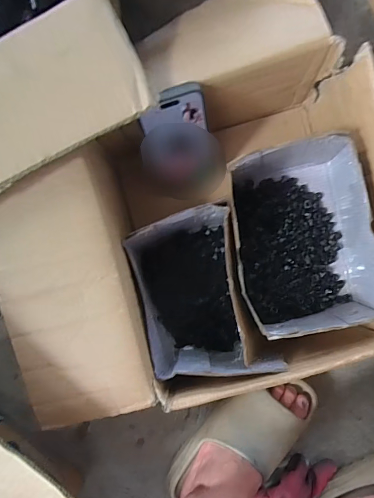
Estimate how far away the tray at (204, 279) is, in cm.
45.6
